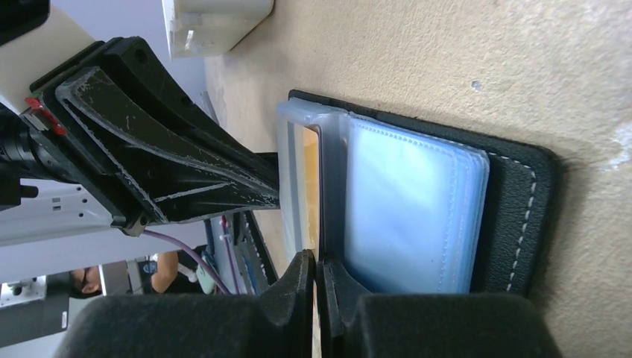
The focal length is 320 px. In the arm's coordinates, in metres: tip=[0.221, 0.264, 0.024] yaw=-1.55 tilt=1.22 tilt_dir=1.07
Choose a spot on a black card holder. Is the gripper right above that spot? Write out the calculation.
Black card holder: pixel (525, 165)
Going straight down, the gripper lands at: (346, 235)
Gap right in the image ≈ 0.080 m
Gap up in the image ≈ 0.054 m
Image right, in the arm's axes = (cos(yaw), sin(yaw)) = (cos(-1.55), sin(-1.55)) = (0.021, -1.000)
Image up, in the arm's axes = (-sin(yaw), cos(yaw)) = (1.000, 0.021)
Move = gap right × image right + gap up × image up = 0.080 × (0.021, -1.000) + 0.054 × (1.000, 0.021) = (0.056, -0.079) m
Target = tip + move = (0.221, 0.264) + (0.056, -0.079) = (0.277, 0.185) m
Length of the move = √(0.056² + (-0.079)²) = 0.097 m
Lined up (within 0.02 m)? 0.097 ≥ 0.02, so no
